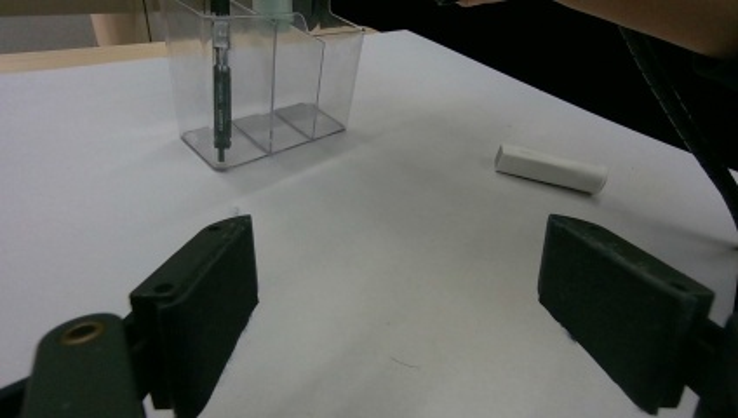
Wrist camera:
width of the short white cylinder in scene - 2.3 centimetres
the short white cylinder longest visible dimension - 9.3 centimetres
the short white cylinder camera depth - 31.8 centimetres
